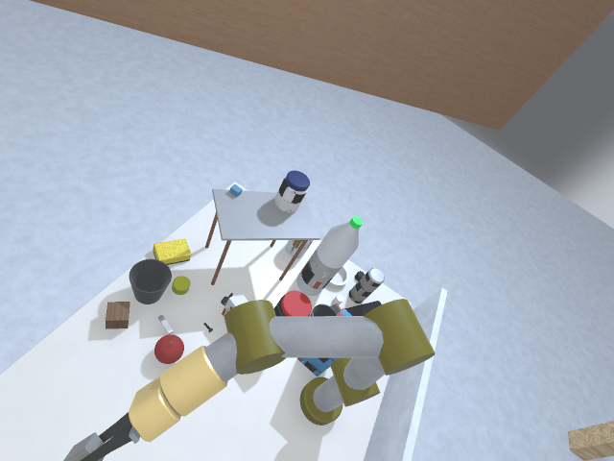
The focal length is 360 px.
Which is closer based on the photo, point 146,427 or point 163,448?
point 146,427

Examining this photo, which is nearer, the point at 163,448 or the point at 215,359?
the point at 215,359

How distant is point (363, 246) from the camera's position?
2.66 meters

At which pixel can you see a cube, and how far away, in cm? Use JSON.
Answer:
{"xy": [117, 315], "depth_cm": 79.3}

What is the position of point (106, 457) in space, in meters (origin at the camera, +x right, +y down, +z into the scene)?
(-0.376, 0.427, 0.674)

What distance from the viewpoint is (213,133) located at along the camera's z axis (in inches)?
109.68

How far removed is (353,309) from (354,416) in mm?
299

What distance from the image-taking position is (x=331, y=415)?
0.85 meters

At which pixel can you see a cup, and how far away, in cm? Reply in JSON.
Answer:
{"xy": [150, 280], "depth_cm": 90.9}

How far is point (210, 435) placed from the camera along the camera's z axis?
0.76 meters

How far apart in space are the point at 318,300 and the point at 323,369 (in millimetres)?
231

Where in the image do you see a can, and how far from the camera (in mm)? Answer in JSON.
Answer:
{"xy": [366, 285], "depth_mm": 1058}

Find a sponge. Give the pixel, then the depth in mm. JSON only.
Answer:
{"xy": [172, 252], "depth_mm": 955}

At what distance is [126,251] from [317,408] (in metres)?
1.49

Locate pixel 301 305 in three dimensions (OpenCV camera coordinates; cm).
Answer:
(-1.3, 19.0, 90.5)

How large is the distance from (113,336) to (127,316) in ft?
0.19

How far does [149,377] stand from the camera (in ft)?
2.57

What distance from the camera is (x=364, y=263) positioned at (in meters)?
2.55

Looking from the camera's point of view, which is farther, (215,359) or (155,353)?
(155,353)

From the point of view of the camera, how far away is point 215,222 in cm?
95.7

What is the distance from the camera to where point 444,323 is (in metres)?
2.50
